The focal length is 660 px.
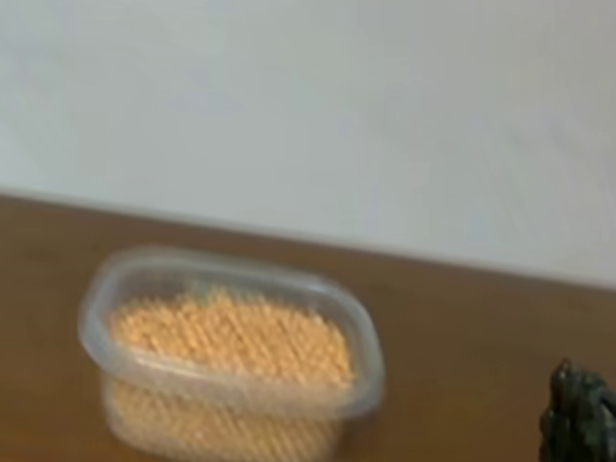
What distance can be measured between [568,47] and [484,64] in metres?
0.07

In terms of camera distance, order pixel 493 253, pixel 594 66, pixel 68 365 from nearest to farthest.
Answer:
1. pixel 68 365
2. pixel 594 66
3. pixel 493 253

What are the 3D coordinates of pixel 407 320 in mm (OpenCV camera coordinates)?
(77, 72, 551)

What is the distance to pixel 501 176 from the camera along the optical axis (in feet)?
2.14

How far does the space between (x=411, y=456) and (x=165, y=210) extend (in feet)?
1.09

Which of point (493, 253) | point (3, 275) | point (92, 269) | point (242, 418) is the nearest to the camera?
point (242, 418)

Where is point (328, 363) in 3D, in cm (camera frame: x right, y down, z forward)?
(1.0, 7.3, 37.2)

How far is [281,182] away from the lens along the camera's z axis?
0.63m

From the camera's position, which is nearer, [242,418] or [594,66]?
[242,418]

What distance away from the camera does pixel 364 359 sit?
367mm

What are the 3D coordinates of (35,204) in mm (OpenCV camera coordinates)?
(-259, -25, 598)

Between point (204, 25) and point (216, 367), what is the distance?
1.085 ft

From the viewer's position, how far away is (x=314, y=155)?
0.62 m

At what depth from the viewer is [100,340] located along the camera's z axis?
319 millimetres

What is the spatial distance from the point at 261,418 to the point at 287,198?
32.8cm

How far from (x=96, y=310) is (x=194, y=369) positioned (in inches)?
2.67

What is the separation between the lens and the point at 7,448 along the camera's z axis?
0.33 metres

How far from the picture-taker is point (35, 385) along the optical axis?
37.9cm

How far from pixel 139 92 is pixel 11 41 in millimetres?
121

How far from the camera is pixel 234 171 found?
0.62m

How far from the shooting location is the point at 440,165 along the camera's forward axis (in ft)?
2.10

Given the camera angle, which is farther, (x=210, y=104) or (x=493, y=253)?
(x=493, y=253)

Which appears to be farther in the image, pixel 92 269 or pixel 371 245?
pixel 371 245
